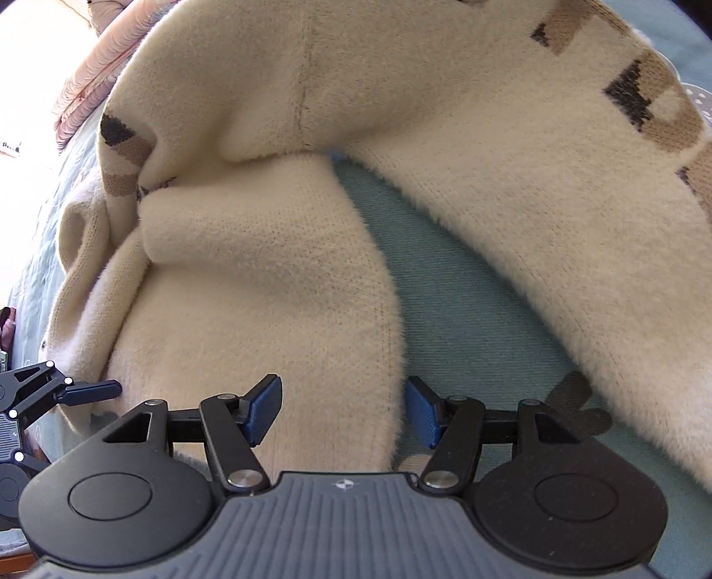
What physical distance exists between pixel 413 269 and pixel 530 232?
0.06 meters

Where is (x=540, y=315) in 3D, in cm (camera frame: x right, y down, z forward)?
(8.7, 0.4, 13.3)

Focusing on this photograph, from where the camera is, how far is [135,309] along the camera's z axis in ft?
0.72

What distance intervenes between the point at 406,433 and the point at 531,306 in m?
0.08

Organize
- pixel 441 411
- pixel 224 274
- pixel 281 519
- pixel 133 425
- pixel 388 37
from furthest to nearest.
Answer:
pixel 224 274
pixel 388 37
pixel 441 411
pixel 133 425
pixel 281 519

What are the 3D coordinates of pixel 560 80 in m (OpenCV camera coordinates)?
(0.108, -0.115, 0.113)

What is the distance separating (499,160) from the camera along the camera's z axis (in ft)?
0.44

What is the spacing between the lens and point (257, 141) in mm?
177

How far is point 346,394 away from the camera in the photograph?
0.15 m

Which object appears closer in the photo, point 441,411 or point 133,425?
point 133,425

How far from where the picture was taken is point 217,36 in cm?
11.9

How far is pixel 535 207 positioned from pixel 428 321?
0.07m

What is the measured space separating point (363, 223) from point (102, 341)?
0.713 feet

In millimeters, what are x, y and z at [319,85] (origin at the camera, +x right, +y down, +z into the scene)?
(-16, -118, 147)

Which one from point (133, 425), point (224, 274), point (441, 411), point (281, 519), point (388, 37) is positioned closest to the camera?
point (281, 519)

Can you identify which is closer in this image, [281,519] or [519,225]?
[281,519]

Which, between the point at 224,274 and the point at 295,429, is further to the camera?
the point at 224,274

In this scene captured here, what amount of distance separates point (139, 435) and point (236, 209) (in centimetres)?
13.6

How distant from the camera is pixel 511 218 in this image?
13.1 centimetres

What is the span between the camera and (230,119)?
0.575 ft

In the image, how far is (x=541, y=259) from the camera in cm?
12.5

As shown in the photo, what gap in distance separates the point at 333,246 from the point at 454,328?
0.233ft

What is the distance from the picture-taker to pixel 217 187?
192 millimetres
